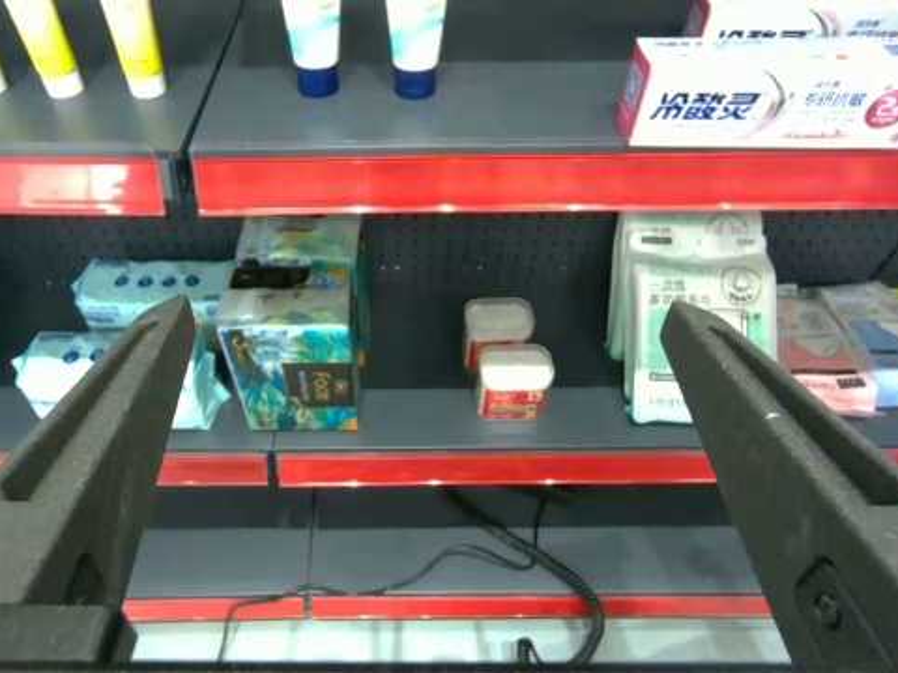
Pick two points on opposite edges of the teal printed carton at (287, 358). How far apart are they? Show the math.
True span ≈ 12.8 cm
Edge pixels: (227, 358), (352, 358)
Span in pixels = 352 − 227 = 125 px
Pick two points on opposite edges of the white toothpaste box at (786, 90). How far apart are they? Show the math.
True span ≈ 6.8 cm
Edge pixels: (786, 147), (787, 42)
Span in pixels = √((787 − 786)² + (147 − 42)²) = 105 px
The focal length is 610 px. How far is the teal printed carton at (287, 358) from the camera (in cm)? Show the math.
Distance = focal length × true span / span in pixels = 610 × 12.8 / 125 = 62.5 cm
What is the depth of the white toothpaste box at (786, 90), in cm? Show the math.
Distance = focal length × true span / span in pixels = 610 × 6.8 / 105 = 39.5 cm
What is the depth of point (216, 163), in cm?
42.2
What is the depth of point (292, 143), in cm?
42.7
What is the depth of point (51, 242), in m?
0.785
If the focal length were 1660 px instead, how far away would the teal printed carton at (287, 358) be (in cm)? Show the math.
Distance = focal length × true span / span in pixels = 1660 × 12.8 / 125 = 170.0 cm
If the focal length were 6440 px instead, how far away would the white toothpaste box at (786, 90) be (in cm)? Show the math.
Distance = focal length × true span / span in pixels = 6440 × 6.8 / 105 = 417.1 cm
